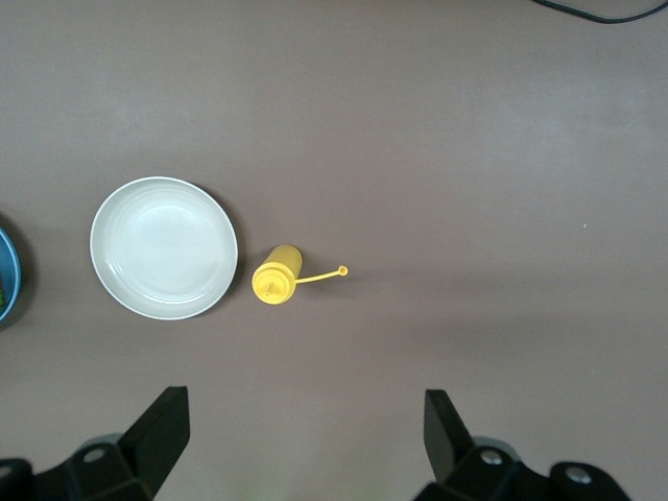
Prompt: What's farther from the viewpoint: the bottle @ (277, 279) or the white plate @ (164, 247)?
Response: the white plate

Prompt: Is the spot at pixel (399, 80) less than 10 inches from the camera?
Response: no

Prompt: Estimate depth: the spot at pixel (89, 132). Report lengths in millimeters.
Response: 540 millimeters

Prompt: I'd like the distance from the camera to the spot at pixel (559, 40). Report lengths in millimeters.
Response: 541 millimeters

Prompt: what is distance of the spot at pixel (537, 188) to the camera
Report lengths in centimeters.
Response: 57.6 centimeters

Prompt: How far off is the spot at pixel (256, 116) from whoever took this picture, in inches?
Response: 21.4 inches

